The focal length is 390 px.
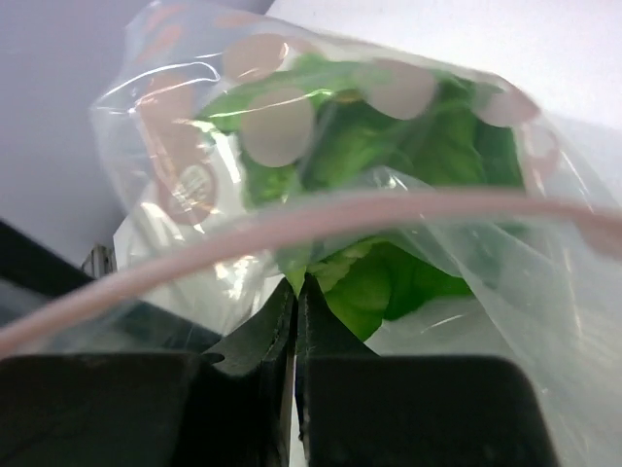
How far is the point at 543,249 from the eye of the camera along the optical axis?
0.535 feet

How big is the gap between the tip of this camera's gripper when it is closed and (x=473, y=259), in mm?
79

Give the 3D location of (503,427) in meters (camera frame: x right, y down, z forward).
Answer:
(0.015, 0.015, 0.030)

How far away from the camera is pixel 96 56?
0.508m

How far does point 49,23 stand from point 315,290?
0.554 meters

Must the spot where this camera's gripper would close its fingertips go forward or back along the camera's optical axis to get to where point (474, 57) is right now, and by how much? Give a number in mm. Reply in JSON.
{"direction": "forward", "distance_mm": 80}

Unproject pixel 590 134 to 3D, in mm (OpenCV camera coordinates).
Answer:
(120, -44, 164)

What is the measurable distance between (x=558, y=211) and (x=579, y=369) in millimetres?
66

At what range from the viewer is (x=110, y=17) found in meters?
0.494

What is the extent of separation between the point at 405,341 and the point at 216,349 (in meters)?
0.128

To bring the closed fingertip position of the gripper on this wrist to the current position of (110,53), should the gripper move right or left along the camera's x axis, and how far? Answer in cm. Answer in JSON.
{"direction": "left", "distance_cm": 26.8}

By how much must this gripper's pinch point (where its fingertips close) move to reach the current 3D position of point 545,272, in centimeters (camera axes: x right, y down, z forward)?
(10.2, -0.4, 0.9)

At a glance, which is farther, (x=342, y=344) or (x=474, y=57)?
(x=474, y=57)

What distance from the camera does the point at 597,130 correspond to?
0.163 metres

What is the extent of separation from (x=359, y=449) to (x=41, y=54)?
624 mm

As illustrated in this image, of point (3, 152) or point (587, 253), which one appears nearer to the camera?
point (587, 253)

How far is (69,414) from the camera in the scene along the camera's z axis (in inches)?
1.23

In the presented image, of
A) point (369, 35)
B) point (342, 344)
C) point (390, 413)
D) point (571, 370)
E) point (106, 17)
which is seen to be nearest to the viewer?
point (390, 413)

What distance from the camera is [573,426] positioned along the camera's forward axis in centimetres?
13.0

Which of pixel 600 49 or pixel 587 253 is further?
pixel 600 49

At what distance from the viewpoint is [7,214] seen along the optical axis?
554 millimetres

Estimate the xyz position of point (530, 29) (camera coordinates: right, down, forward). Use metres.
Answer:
(0.120, -0.114, 0.210)

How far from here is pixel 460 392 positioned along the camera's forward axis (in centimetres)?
3.2

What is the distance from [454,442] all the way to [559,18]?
0.245m

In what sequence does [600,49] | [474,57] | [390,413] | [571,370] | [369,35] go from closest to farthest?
[390,413]
[571,370]
[600,49]
[474,57]
[369,35]

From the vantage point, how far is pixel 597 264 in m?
0.148

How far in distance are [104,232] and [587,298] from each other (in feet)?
2.157
